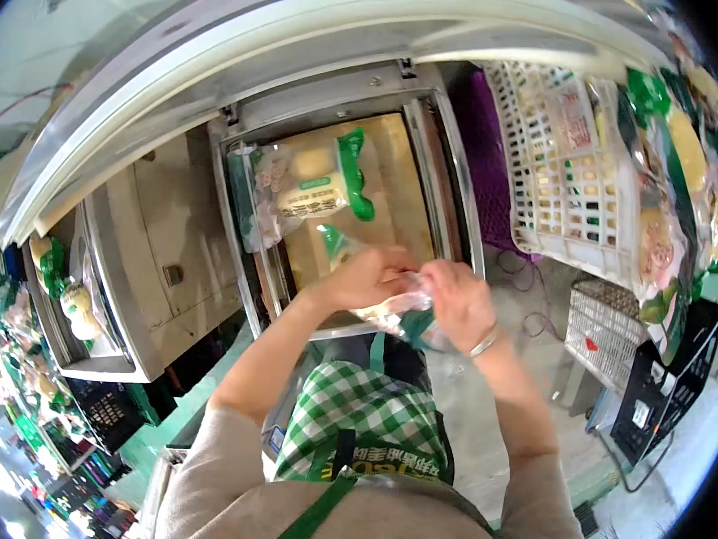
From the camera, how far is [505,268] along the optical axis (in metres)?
1.047

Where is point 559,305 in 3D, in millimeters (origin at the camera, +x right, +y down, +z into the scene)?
(1028, 180, 1128)

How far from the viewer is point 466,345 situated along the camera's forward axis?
288 mm

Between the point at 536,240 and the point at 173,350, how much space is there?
0.632 m

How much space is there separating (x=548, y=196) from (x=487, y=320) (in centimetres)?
23.0

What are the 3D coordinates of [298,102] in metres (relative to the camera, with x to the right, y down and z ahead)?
(-0.097, -0.284, 0.401)

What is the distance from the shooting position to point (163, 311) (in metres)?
0.376

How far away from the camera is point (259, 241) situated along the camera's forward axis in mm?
482

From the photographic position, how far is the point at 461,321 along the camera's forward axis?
28.2 cm

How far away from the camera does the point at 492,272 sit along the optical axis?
1.021 meters

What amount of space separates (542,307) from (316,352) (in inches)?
42.79

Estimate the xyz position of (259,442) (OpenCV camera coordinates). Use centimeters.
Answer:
(-11.7, 21.2, 27.3)

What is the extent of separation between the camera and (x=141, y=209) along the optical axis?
1.179ft

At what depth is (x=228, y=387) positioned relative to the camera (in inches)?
10.92

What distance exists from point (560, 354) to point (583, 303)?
14.24 inches

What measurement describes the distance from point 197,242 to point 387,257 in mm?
419

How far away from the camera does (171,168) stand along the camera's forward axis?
45.1 centimetres

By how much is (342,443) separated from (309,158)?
0.512 meters
